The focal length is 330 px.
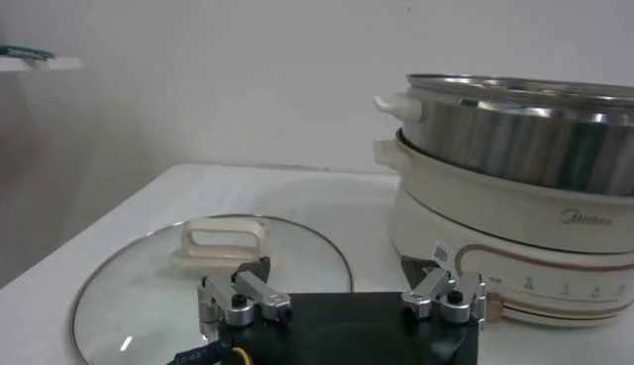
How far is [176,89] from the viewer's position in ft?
2.164

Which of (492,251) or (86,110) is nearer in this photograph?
(492,251)

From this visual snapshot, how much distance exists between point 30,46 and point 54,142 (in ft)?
0.637

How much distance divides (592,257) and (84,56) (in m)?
0.855

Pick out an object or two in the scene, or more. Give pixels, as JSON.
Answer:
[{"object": "cover", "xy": [222, 239]}]

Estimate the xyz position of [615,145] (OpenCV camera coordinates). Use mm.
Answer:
(217, -30, 237)

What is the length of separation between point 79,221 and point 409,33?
857 mm

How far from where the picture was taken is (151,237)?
0.425 meters

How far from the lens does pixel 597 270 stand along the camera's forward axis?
0.282m

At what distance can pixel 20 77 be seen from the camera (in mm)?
659

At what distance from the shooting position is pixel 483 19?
0.591 meters

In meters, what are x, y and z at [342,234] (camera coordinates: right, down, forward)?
(0.031, 0.069, 0.465)

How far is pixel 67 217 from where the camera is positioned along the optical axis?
0.780 m

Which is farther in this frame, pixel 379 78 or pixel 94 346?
pixel 379 78

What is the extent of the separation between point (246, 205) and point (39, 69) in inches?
13.67

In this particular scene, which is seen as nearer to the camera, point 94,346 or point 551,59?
point 94,346

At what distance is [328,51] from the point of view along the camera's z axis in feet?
2.042

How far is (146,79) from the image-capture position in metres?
0.654
